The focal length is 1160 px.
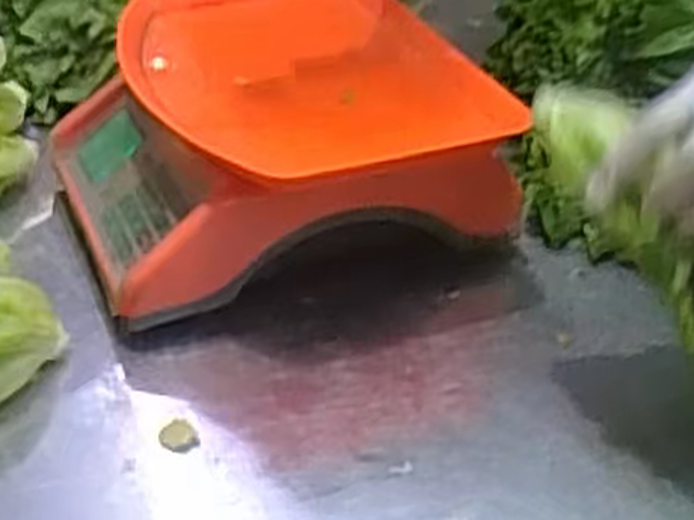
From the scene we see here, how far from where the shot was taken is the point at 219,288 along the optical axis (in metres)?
0.757

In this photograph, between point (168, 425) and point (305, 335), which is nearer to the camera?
point (168, 425)

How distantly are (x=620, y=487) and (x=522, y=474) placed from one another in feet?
0.182

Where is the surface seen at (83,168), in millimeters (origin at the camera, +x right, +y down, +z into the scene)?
(-204, -71, 887)

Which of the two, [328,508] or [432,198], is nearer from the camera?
[328,508]

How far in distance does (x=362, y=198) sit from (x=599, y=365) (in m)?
0.188

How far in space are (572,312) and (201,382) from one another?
10.34 inches

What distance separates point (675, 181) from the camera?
24.33 inches

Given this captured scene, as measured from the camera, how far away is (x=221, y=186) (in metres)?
0.752

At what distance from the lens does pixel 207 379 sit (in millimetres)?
743

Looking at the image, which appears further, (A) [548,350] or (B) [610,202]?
(A) [548,350]

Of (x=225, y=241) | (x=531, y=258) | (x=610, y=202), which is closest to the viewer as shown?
(x=610, y=202)

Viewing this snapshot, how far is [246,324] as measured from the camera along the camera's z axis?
0.784 m

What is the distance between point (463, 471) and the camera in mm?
678

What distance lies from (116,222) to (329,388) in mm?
203

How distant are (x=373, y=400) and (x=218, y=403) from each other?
98mm

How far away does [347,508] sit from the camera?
65.0 centimetres

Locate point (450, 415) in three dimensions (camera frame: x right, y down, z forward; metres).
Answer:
(0.063, 0.096, 0.718)

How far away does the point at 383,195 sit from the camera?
76.5cm

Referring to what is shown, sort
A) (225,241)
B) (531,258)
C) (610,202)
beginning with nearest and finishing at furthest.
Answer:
1. (610,202)
2. (225,241)
3. (531,258)

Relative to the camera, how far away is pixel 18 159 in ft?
2.946

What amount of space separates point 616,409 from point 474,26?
0.575 meters

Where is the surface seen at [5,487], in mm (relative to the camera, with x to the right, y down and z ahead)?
(-200, 133, 662)
